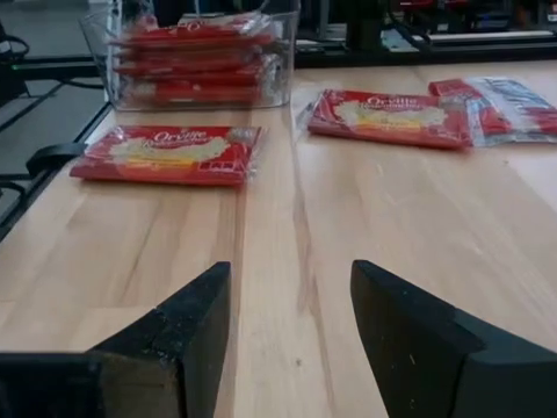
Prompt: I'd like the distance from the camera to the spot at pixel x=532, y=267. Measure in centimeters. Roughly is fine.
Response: 24

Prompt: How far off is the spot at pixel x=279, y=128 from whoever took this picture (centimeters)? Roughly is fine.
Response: 41

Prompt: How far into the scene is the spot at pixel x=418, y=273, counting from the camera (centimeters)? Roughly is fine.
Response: 24

